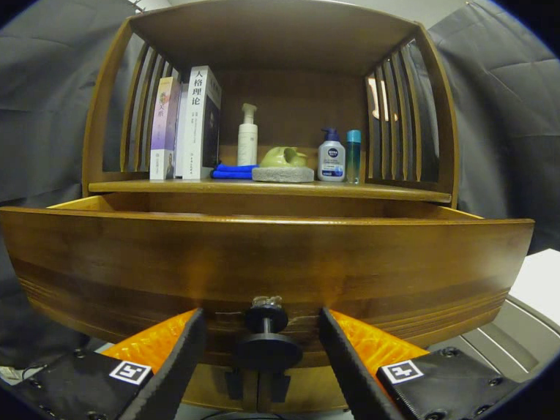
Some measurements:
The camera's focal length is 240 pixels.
[request] How far back from the lens is point (x=198, y=79)? Answer in m. Reply in plain English.
[reply] Close to 0.389m.
[request] How far off is point (x=126, y=233) from whoever took this picture? Answer in m. Reply in plain English.
[reply] About 0.127m from the camera.
[request] Distance of point (x=436, y=305) from the lens? Answer in m. Reply in plain English.
[reply] It's about 0.150m away.
[request] What's the extra depth of point (x=320, y=279) beyond point (x=365, y=384)? Answer in m. Reply in plain English.
[reply] Just about 0.076m.
[request] whether point (x=309, y=181) is farther from the viewer than point (x=80, y=241)
(yes/no)
[reply] Yes
